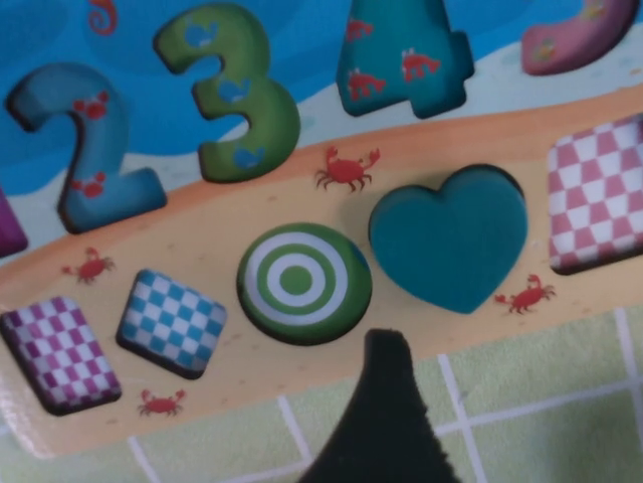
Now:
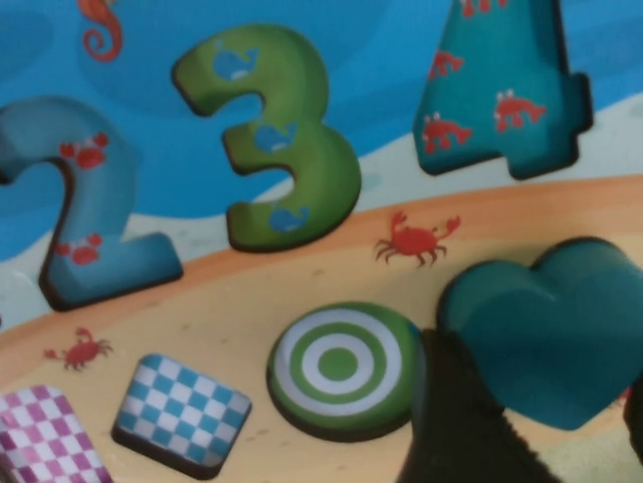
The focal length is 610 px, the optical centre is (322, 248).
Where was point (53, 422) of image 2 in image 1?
[70, 332]
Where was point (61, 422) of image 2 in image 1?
[76, 331]
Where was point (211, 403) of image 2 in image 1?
[196, 314]
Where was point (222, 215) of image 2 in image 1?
[195, 153]
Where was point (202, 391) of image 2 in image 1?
[188, 304]
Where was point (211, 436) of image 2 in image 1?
[197, 343]
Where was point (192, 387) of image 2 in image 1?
[180, 301]
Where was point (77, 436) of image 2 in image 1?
[90, 344]
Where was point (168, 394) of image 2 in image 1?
[161, 307]
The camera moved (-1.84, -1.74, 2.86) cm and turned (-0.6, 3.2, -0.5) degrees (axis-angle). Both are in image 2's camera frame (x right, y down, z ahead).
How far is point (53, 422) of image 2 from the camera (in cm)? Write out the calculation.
Same point in image 1: (70, 332)
Lens distortion: small
Corrected for the turn = (70, 332) rotated by (0.6, -3.2, 0.5) degrees = (29, 325)
Shift in y = 325 − 422 = -97 px
Pixels from centre = 325 − 248 = 77 px
Depth = (focal length × move down − pixels from centre × move ahead) / shift = (610 × (-1.74) − 77 × 2.86) / (-97) = (-1061.4 − 220.22) / (-97) = -1281.62 / (-97) = 13.2 cm
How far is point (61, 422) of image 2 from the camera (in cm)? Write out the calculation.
Same point in image 1: (76, 331)
Lens distortion: small
Corrected for the turn = (76, 331) rotated by (0.6, -3.2, 0.5) degrees = (35, 324)
Shift in y = 324 − 422 = -98 px
Pixels from centre = 324 − 248 = 76 px
Depth = (focal length × move down − pixels from centre × move ahead) / shift = (610 × (-1.74) − 76 × 2.86) / (-98) = (-1061.4 − 217.36) / (-98) = -1278.76 / (-98) = 13.0 cm
